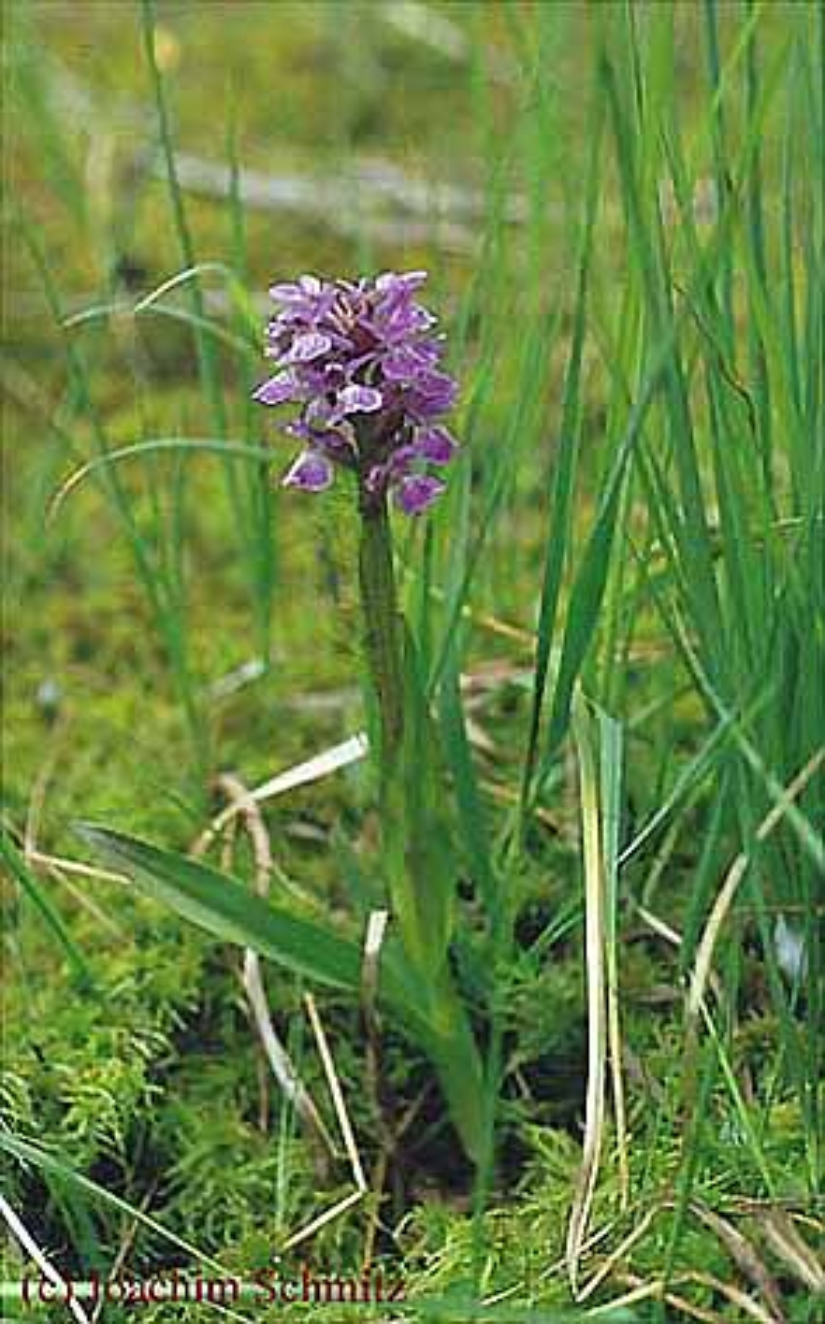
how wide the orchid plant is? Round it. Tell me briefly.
8 cm, roughly.
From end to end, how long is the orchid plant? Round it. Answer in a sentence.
It's about 19 cm long.
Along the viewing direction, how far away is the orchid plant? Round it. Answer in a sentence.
It's about 71 cm away.
